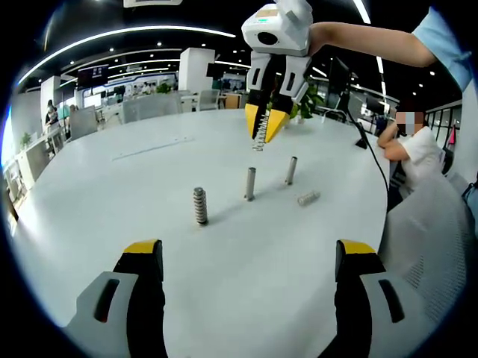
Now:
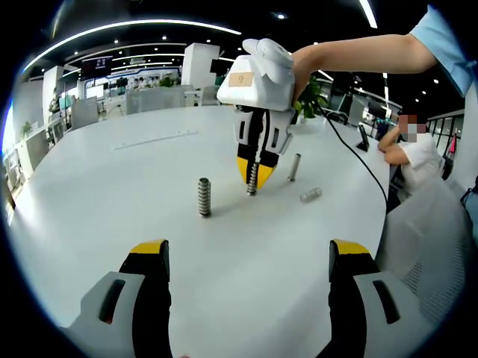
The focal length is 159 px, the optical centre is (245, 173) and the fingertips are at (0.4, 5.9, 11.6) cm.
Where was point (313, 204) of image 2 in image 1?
[312, 206]
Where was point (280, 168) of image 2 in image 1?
[277, 173]
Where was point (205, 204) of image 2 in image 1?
[201, 213]
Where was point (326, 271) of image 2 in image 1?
[332, 272]
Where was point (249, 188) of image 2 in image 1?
[246, 194]
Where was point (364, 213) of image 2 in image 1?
[365, 213]
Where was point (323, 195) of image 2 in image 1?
[321, 197]
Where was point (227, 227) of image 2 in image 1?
[224, 234]
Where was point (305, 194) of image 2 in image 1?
[302, 197]
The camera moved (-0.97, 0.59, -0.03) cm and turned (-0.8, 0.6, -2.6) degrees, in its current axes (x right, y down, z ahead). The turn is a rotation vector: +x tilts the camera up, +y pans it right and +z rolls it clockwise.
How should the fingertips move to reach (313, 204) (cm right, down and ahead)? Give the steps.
Same point in image 1: (312, 206)
Lens distortion: small
With the camera's turn undone = (312, 206) rotated by (0.8, -0.6, 2.6) degrees = (308, 206)
Shift in x = 308 - 313 = -5 px, too small to triangulate
Depth ~ 25.8 cm
Right of the camera ~ 11.9 cm
Down from the camera ~ 5.3 cm
From the fingertips = (right, down, depth) - fingertips = (11.9, 5.3, 25.8) - (0.4, 5.9, 11.6) = (11.5, -0.6, 14.2) cm
Is that point where the fingertips would close? no
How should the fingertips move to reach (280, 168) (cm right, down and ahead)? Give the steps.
Same point in image 1: (277, 173)
Lens distortion: small
With the camera's turn undone = (277, 173) rotated by (0.8, -0.6, 2.6) degrees = (275, 172)
Shift in x = 275 - 280 = -5 px, too small to triangulate
Depth ~ 35.6 cm
Right of the camera = (x - centre x) * depth / focal length = (280 - 245) * 35.6 / 159 = 7.8 cm
Down from the camera = (y - centre y) * depth / focal length = (168 - 173) * 35.6 / 159 = -1.1 cm
From the fingertips = (right, down, depth) - fingertips = (7.8, -1.1, 35.6) - (0.4, 5.9, 11.6) = (7.4, -7.0, 24.0) cm
Is that point where the fingertips would close? no
